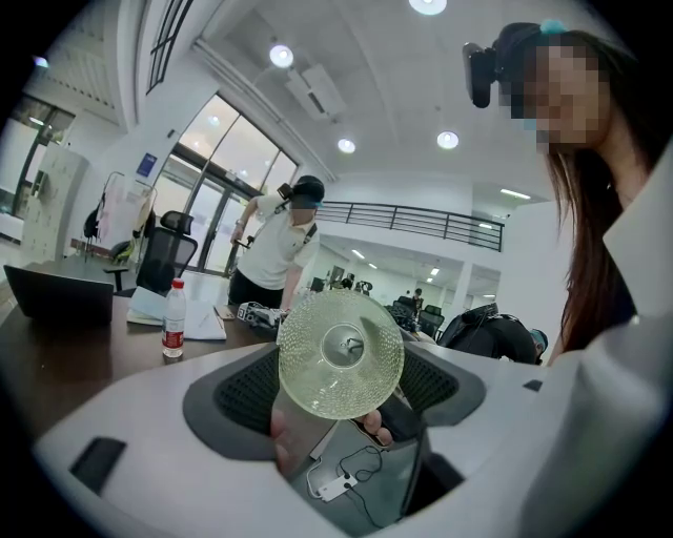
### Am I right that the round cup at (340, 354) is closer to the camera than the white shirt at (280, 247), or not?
Yes

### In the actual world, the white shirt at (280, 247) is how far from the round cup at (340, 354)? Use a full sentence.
The white shirt at (280, 247) and the round cup at (340, 354) sit about 0.93 m from each other.

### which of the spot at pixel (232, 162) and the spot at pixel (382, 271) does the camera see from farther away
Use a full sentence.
Of the pair the spot at pixel (232, 162) and the spot at pixel (382, 271), the one farther out is the spot at pixel (382, 271).

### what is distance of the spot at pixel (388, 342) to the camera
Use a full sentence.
The distance between the lens and the spot at pixel (388, 342) is 0.08 m.

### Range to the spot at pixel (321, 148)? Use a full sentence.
In camera coordinates, the spot at pixel (321, 148) has a depth of 4.53 m.

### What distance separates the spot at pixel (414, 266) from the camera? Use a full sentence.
The camera is separated from the spot at pixel (414, 266) by 5.00 m.

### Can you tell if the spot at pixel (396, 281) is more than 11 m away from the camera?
No

